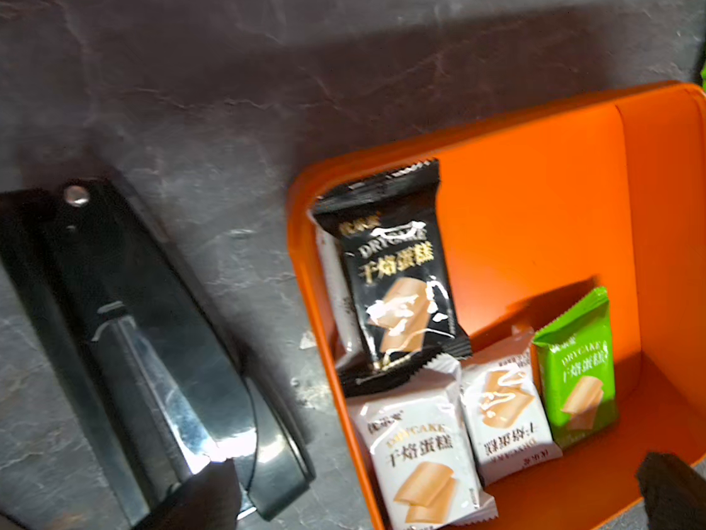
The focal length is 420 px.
Which object lies further away from the lens, the point at [330, 46] or the point at [492, 326]? -> Farther: the point at [492, 326]
Which object lies further away from the lens, the point at [654, 62] or the point at [402, 264]? -> Farther: the point at [654, 62]
Checking: how far is the point at [121, 26] from my camera right now? -> Around 6.7 inches.
Looking at this photo, what's the depth of the point at [111, 99]? -> Approximately 6.9 inches.
What depth does the camera see the point at [592, 14] at? -> Somewhere near 7.5 inches.
